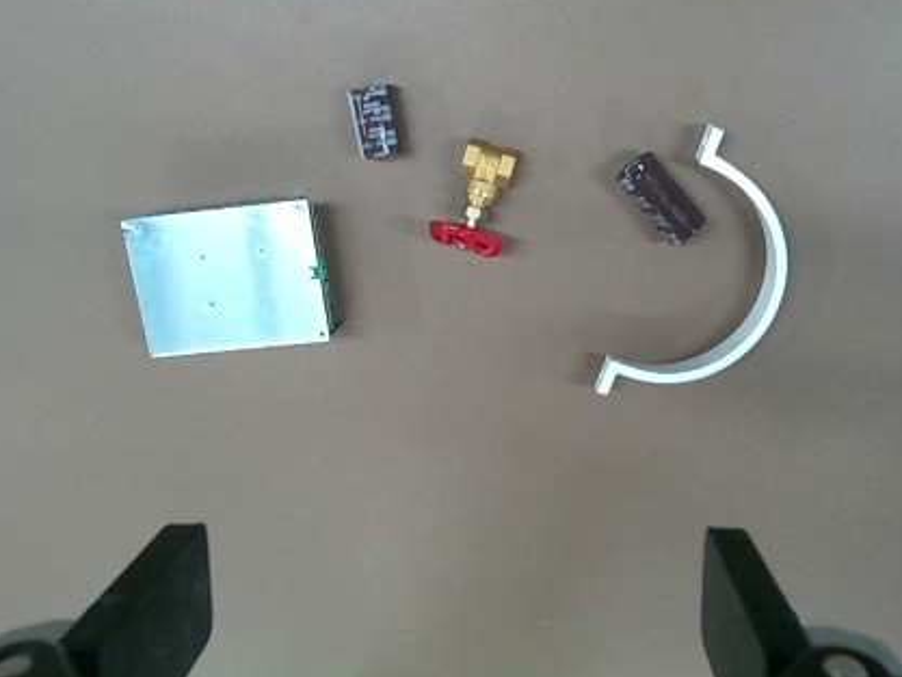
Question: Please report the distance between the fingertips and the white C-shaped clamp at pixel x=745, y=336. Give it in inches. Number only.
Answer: 17.6

